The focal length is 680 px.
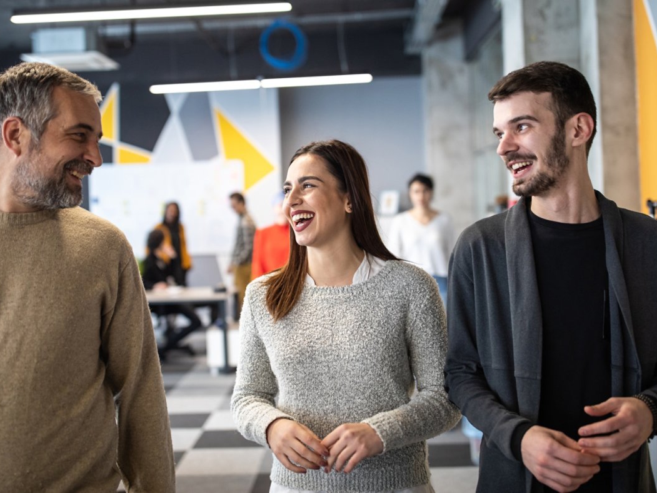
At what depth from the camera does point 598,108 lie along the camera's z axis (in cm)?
384

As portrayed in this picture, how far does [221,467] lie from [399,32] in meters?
7.67

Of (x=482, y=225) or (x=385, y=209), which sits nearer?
(x=482, y=225)

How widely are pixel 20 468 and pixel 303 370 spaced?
648 millimetres

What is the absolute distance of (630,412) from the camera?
129cm

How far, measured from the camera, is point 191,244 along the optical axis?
33.6 ft

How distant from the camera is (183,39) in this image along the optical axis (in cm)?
1009

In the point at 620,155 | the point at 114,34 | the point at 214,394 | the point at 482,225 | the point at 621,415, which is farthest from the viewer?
the point at 114,34

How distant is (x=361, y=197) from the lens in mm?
1790

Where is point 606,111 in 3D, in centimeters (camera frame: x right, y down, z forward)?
(158, -76, 387)

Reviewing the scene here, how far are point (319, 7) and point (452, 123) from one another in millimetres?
2407

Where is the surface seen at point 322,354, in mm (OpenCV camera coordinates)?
(-14, 260, 1637)

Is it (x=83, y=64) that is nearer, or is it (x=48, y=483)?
(x=48, y=483)

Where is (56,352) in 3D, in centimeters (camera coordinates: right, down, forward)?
(-58, 23, 145)

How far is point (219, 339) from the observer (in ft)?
22.1

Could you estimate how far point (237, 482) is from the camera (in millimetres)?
3811

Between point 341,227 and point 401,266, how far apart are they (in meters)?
0.19

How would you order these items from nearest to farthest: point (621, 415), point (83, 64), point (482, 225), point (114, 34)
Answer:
1. point (621, 415)
2. point (482, 225)
3. point (83, 64)
4. point (114, 34)

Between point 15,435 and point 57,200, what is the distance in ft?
1.66

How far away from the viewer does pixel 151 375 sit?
5.34 feet

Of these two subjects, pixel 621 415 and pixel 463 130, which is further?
pixel 463 130

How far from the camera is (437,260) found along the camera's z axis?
5.44 m

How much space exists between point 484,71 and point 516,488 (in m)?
7.71
